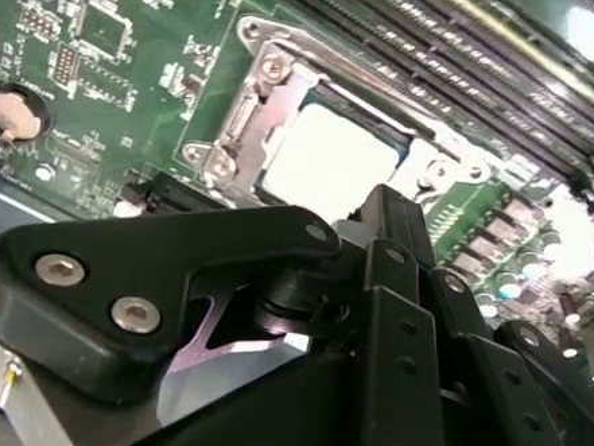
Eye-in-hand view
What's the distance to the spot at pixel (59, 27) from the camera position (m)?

0.202 metres

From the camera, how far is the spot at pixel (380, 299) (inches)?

3.8 inches

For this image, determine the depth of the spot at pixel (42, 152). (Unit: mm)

237 millimetres

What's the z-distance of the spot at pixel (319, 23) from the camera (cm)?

17.8 centimetres

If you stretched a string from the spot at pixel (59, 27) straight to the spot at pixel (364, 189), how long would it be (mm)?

124 millimetres

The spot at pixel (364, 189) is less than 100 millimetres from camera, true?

no

